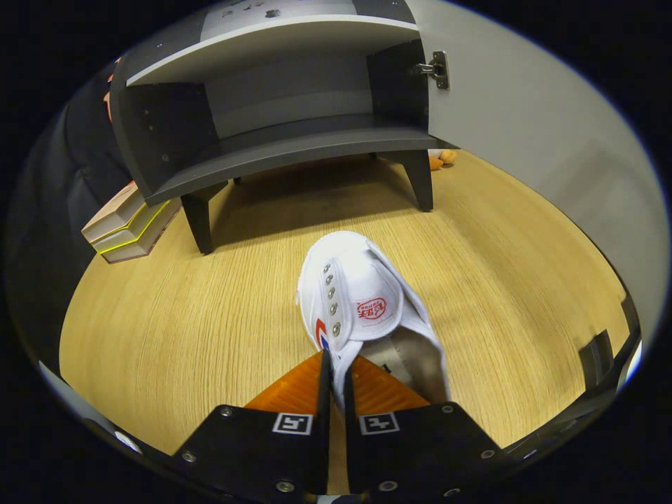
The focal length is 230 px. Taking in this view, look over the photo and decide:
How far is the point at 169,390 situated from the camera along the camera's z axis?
14.9cm

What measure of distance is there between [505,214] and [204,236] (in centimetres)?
46.9

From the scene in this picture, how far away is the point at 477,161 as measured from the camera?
0.49m

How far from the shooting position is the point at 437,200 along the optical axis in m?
0.34

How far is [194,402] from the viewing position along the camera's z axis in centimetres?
14.1

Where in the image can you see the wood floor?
(164, 329)

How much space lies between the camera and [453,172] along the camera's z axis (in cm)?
42.8

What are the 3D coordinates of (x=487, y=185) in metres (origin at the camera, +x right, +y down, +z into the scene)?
(0.307, -0.159, 0.376)

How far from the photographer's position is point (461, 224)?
29.1cm

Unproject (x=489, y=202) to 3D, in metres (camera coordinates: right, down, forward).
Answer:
(0.267, -0.102, 0.328)

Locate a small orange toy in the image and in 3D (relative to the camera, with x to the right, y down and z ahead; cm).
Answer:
(442, 159), at (23.6, -24.0, 43.9)

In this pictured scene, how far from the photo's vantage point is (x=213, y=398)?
0.15m

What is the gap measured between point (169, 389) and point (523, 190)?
704mm

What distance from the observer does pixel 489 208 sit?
31.3 cm
